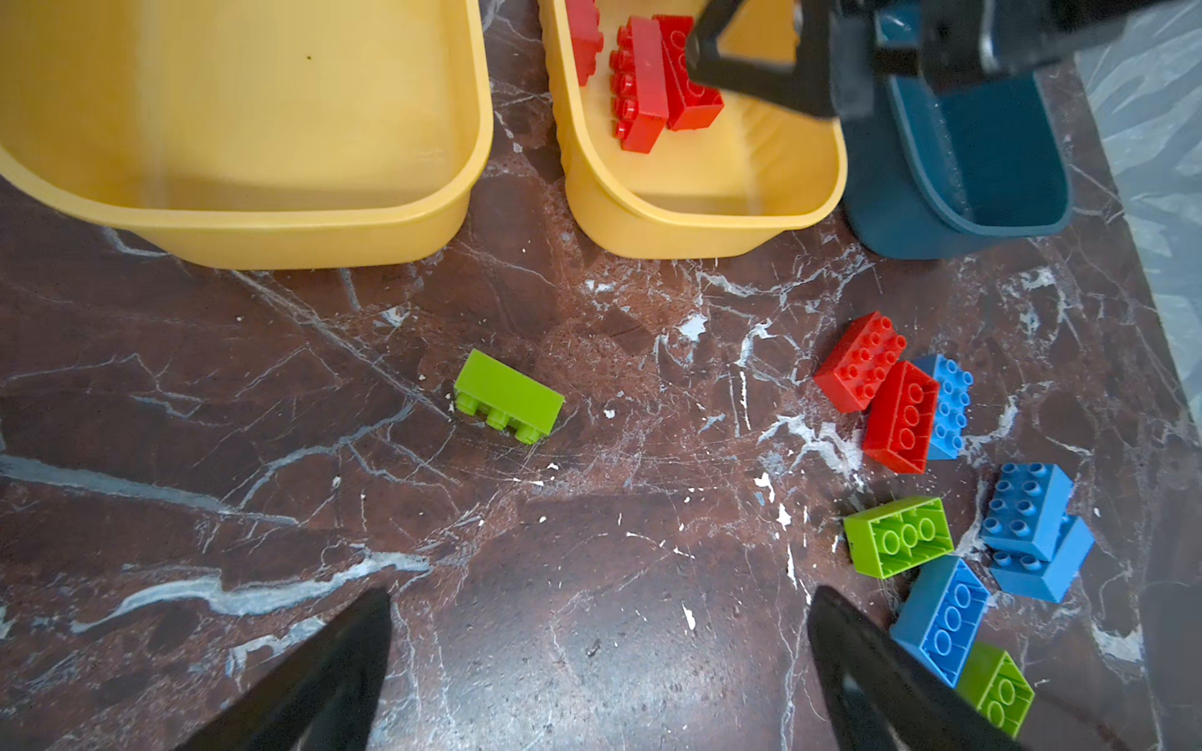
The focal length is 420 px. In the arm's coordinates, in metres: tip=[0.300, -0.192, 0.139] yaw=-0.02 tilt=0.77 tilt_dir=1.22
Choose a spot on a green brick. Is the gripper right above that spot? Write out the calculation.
Green brick: at (899, 536)
Spot straight below the gripper: (518, 546)
Offset right in the image ≈ 0.231 m
Offset up in the image ≈ -0.001 m
Image right, in the arm's axes = (cos(yaw), sin(yaw)) = (cos(-0.02), sin(-0.02)) = (1.000, -0.020)
Image up, in the arm's axes = (-sin(yaw), cos(yaw)) = (0.020, 1.000)
Move = offset right × image right + offset up × image up = 0.231 × (1.000, -0.020) + (-0.001) × (0.020, 1.000) = (0.231, -0.006) m
Target = tip + move = (0.300, -0.192) + (0.231, -0.006) = (0.531, -0.198) m
Length of the move = √(0.231² + (-0.006)²) = 0.231 m
Lined up (within 0.02 m)? 0.231 ≥ 0.02, so no
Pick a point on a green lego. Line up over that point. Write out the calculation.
Green lego: at (494, 392)
Spot straight below the gripper: (518, 546)
Offset right in the image ≈ -0.018 m
Offset up in the image ≈ 0.067 m
Image right, in the arm's axes = (cos(yaw), sin(yaw)) = (cos(-0.02), sin(-0.02)) = (1.000, -0.020)
Image up, in the arm's axes = (-sin(yaw), cos(yaw)) = (0.020, 1.000)
Move = offset right × image right + offset up × image up = -0.018 × (1.000, -0.020) + 0.067 × (0.020, 1.000) = (-0.017, 0.067) m
Target = tip + move = (0.300, -0.192) + (-0.017, 0.067) = (0.283, -0.125) m
Length of the move = √((-0.017)² + 0.067²) = 0.069 m
Lined up already (within 0.02 m)? 0.069 ≥ 0.02, so no
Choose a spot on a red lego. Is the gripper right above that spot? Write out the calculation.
Red lego: at (853, 371)
Spot straight below the gripper: (518, 546)
Offset right in the image ≈ 0.210 m
Offset up in the image ≈ 0.095 m
Image right, in the arm's axes = (cos(yaw), sin(yaw)) = (cos(-0.02), sin(-0.02)) = (1.000, -0.020)
Image up, in the arm's axes = (-sin(yaw), cos(yaw)) = (0.020, 1.000)
Move = offset right × image right + offset up × image up = 0.210 × (1.000, -0.020) + 0.095 × (0.020, 1.000) = (0.212, 0.091) m
Target = tip + move = (0.300, -0.192) + (0.212, 0.091) = (0.512, -0.101) m
Length of the move = √(0.212² + 0.091²) = 0.231 m
Lined up (within 0.02 m)? 0.231 ≥ 0.02, so no
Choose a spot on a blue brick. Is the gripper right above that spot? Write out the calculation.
Blue brick: at (936, 624)
Spot straight below the gripper: (518, 546)
Offset right in the image ≈ 0.257 m
Offset up in the image ≈ -0.051 m
Image right, in the arm's axes = (cos(yaw), sin(yaw)) = (cos(-0.02), sin(-0.02)) = (1.000, -0.020)
Image up, in the arm's axes = (-sin(yaw), cos(yaw)) = (0.020, 1.000)
Move = offset right × image right + offset up × image up = 0.257 × (1.000, -0.020) + (-0.051) × (0.020, 1.000) = (0.256, -0.056) m
Target = tip + move = (0.300, -0.192) + (0.256, -0.056) = (0.556, -0.248) m
Length of the move = √(0.256² + (-0.056)²) = 0.262 m
Lined up (within 0.02 m)? 0.262 ≥ 0.02, so no
